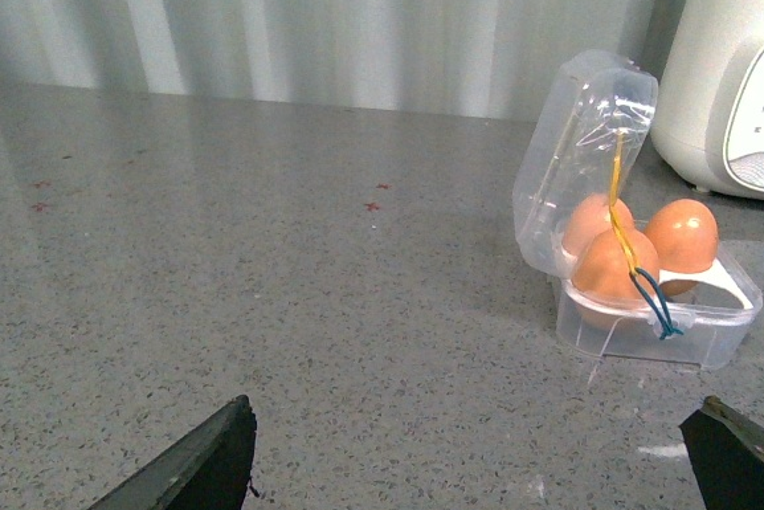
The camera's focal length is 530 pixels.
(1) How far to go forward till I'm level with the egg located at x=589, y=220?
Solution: The egg located at x=589, y=220 lies ahead of the gripper tips, along the gripper axis, by 191 mm.
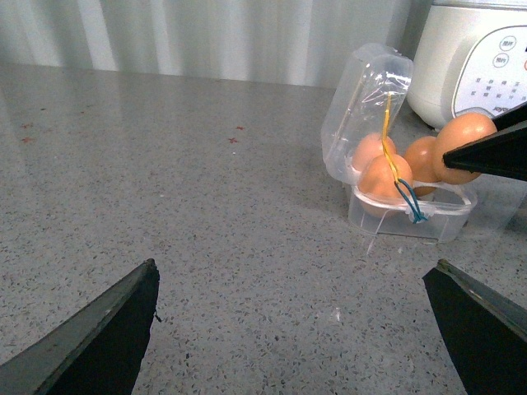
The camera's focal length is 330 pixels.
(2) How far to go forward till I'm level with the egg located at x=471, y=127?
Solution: The egg located at x=471, y=127 lies ahead of the gripper tips, along the gripper axis, by 157 mm.
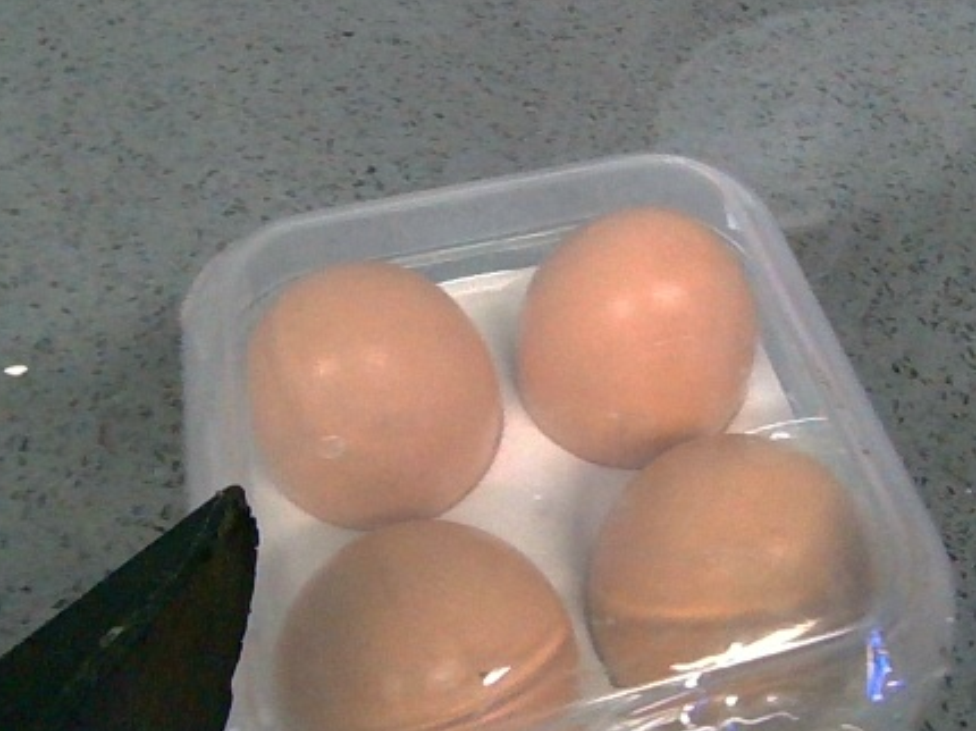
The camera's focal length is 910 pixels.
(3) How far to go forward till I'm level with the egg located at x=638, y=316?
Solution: The egg located at x=638, y=316 lies ahead of the gripper tips, along the gripper axis, by 45 mm.
